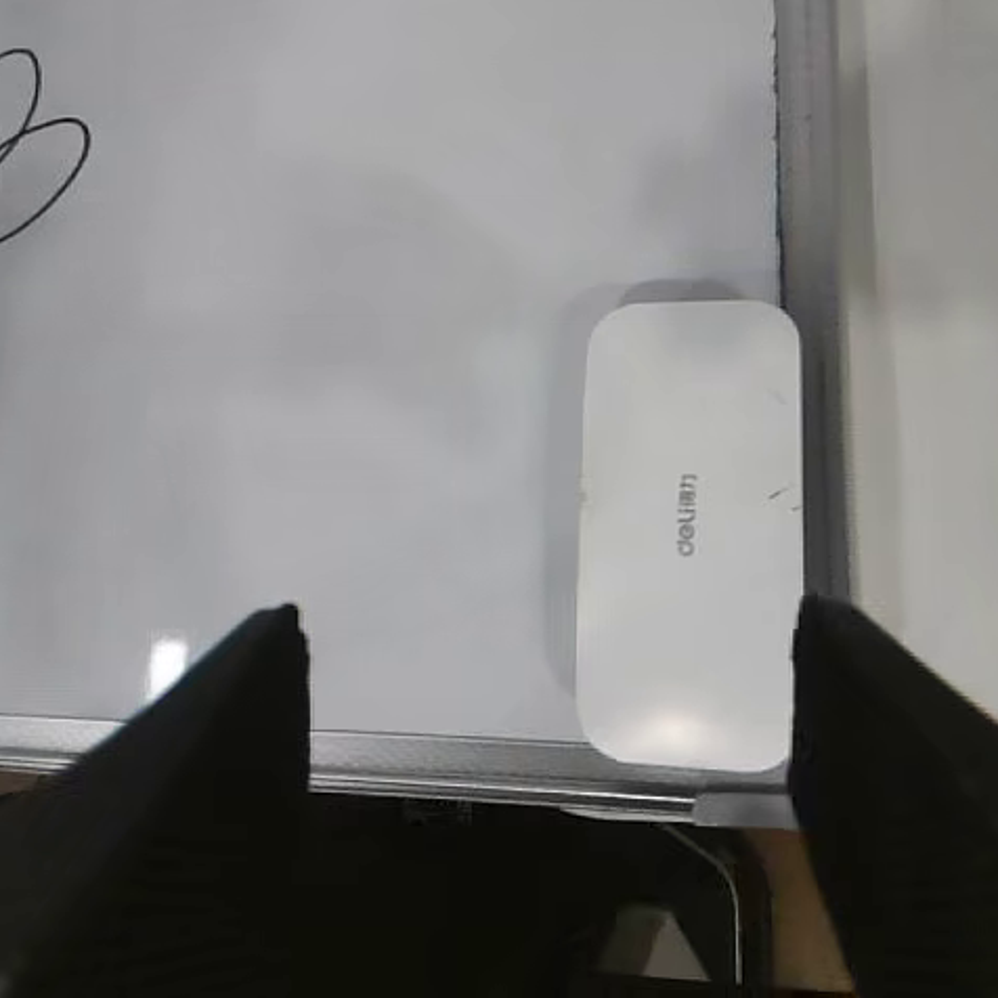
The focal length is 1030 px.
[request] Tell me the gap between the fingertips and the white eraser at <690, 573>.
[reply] About 166 mm.
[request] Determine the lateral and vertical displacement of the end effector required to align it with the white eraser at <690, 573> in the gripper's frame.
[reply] Right by 43 mm; down by 73 mm.
